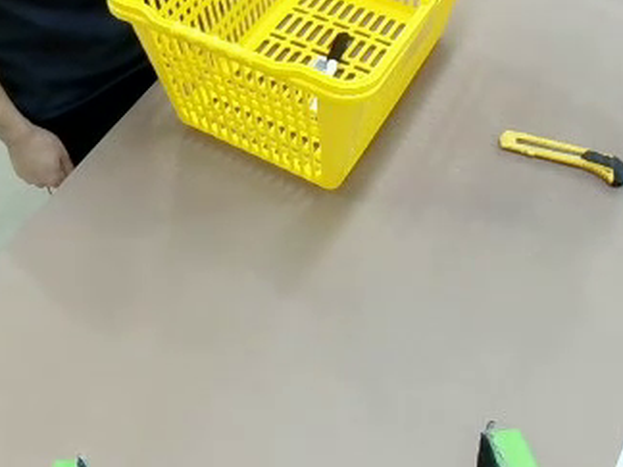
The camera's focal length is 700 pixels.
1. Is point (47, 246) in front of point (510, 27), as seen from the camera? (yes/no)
yes
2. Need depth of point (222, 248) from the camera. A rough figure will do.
Roughly 64 centimeters from the viewpoint.
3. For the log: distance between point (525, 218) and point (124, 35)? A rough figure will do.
It comes to 57 centimeters.
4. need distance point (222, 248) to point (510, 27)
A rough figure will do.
I get 46 centimeters.
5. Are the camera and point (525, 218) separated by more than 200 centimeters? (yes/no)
no
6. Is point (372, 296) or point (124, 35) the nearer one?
Point (372, 296) is the nearer one.
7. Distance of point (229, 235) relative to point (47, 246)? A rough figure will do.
About 18 centimeters apart.
